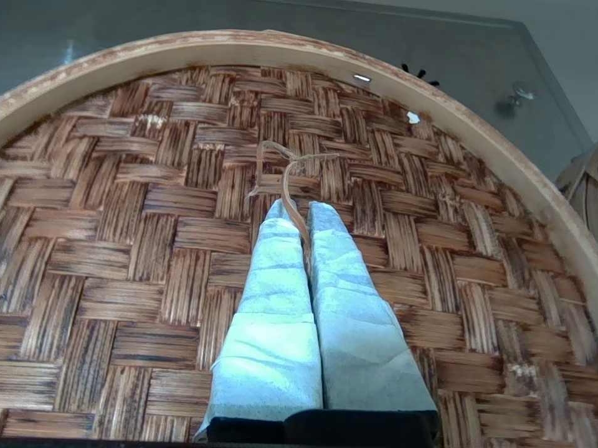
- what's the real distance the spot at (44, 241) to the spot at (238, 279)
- ~0.071 meters.
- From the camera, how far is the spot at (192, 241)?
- ~0.150 meters.
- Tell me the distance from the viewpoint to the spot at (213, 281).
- ~0.144 meters.
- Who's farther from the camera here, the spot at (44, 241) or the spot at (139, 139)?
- The spot at (139, 139).
